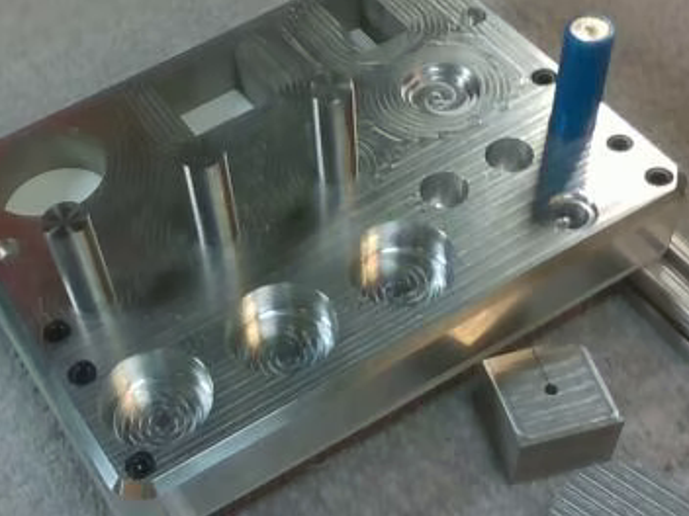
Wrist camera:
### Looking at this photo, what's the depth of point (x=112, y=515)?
40.4 centimeters

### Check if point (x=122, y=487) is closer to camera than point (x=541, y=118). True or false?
true

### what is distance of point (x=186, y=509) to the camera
39.0 centimeters

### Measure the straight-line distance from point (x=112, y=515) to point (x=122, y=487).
3.4 centimeters

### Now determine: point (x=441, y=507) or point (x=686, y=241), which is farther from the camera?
point (x=686, y=241)

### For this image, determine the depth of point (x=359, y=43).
53.1 centimeters

